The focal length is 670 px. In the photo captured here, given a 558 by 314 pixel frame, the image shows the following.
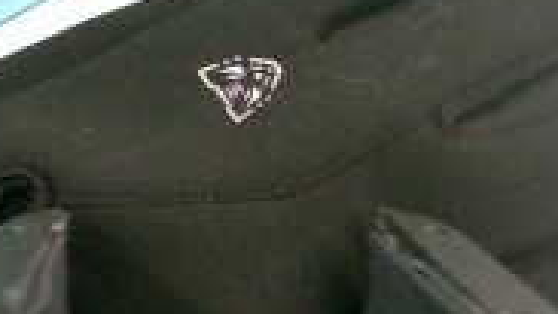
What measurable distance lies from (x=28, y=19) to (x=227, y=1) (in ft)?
0.147

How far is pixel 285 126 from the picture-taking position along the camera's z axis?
0.351 ft

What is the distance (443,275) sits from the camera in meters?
0.077

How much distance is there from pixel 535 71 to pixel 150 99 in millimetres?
66

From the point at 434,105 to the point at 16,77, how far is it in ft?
0.232

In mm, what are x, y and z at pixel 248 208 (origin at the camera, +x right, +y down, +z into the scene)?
(-5, 8, 96)

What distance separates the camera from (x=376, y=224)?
0.329ft

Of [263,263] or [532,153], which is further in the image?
[532,153]

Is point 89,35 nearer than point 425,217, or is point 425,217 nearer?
point 425,217

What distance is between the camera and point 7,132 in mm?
98

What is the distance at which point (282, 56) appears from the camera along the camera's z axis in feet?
0.389

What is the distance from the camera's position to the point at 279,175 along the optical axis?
0.101 meters

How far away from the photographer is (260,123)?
107mm

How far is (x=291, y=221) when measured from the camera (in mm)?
97

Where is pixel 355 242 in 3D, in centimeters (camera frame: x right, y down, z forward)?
(1.1, 1.3, 10.0)

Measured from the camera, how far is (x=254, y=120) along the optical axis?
107 mm

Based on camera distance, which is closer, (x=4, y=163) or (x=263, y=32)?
(x=4, y=163)

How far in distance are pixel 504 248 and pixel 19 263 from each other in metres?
0.072

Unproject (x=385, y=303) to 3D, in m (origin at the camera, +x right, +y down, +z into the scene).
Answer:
(0.013, 0.019, 0.086)

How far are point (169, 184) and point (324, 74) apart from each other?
0.035 meters
